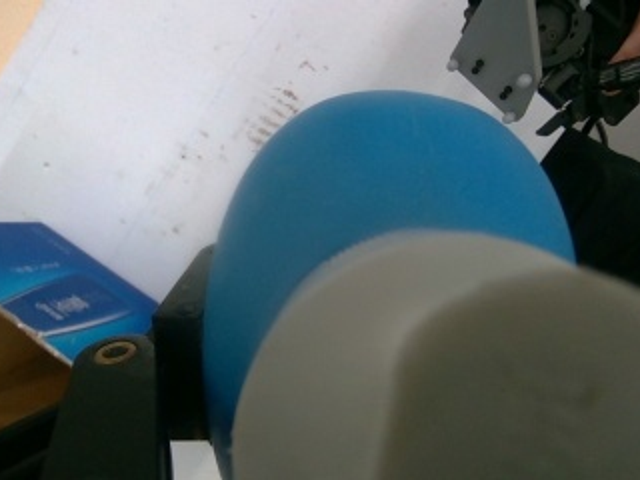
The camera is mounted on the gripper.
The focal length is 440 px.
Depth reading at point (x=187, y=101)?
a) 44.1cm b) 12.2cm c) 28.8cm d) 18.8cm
a) 44.1cm
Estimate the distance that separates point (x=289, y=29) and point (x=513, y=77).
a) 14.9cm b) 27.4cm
b) 27.4cm
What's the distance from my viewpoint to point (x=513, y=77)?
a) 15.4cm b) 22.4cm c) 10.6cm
b) 22.4cm
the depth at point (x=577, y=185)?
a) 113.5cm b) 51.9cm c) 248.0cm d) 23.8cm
b) 51.9cm
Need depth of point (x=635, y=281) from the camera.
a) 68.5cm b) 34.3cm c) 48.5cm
c) 48.5cm
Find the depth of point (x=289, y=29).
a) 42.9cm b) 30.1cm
a) 42.9cm
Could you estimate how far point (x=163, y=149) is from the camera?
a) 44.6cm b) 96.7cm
a) 44.6cm
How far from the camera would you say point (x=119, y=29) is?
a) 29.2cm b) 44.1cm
b) 44.1cm
